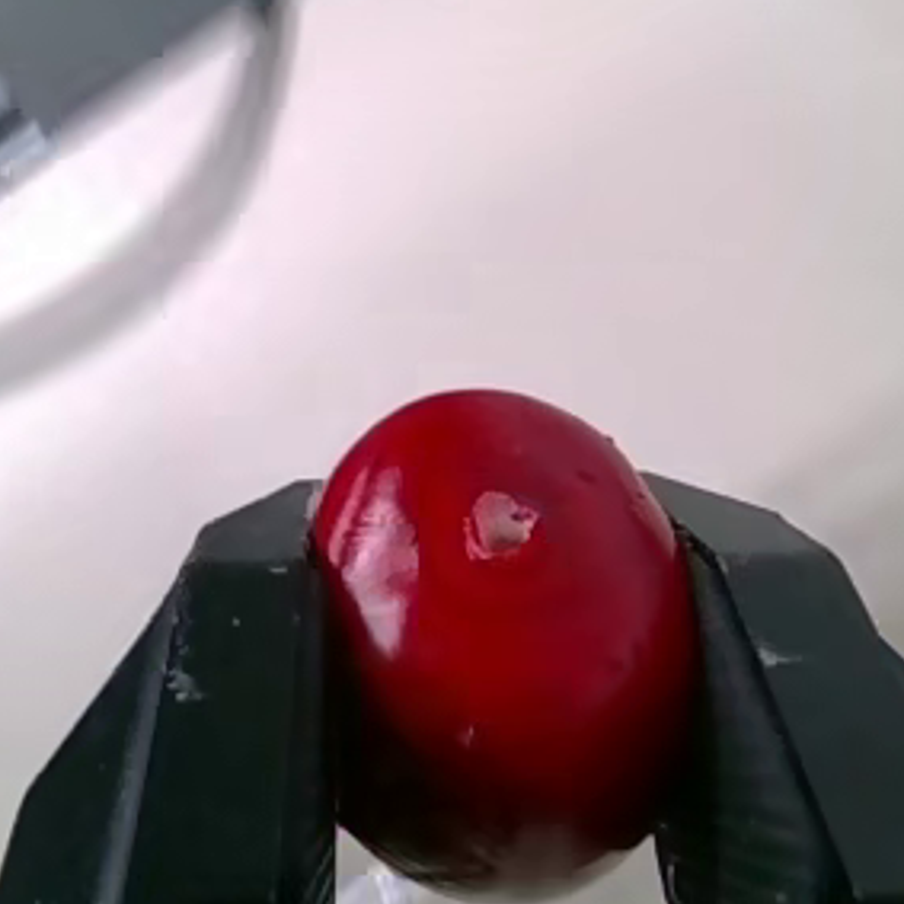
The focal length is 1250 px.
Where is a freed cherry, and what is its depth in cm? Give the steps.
Location: (506, 566)
Endpoints: (488, 389), (530, 896)
Size in pixels = sqrt((530 - 488)^2 + (896 - 389)^2) = 509 px
Real size: about 3.2 cm
Distance from the camera = focal length * real size / size in pixels = 1250 * 3.2 / 509 = 7.9 cm
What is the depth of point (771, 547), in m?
0.07
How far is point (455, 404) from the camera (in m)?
0.08
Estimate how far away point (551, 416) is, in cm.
8.2
